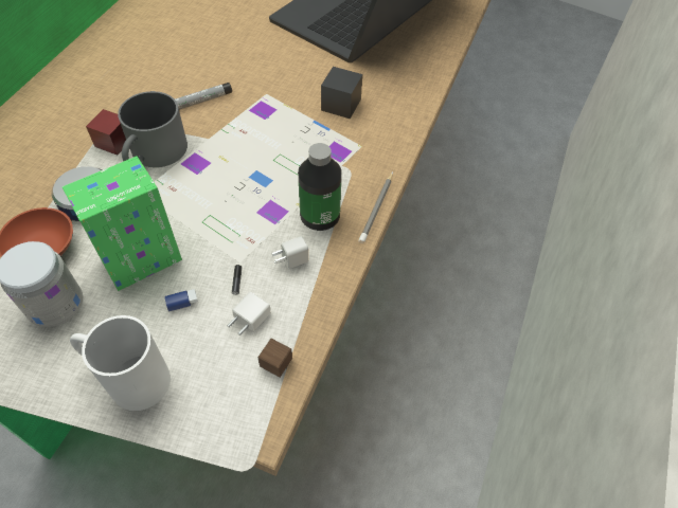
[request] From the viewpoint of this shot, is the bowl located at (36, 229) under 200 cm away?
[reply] yes
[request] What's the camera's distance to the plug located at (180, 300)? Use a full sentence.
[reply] Measured from the camera, the plug located at (180, 300) is 78.0 cm away.
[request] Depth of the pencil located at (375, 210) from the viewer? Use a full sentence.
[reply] Measured from the camera, the pencil located at (375, 210) is 88.7 cm away.
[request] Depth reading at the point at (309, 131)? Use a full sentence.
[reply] The distance from the camera to the point at (309, 131) is 99.3 cm.
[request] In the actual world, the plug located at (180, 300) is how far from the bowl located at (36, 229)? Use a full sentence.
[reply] The actual distance between the plug located at (180, 300) and the bowl located at (36, 229) is close to 25.8 cm.
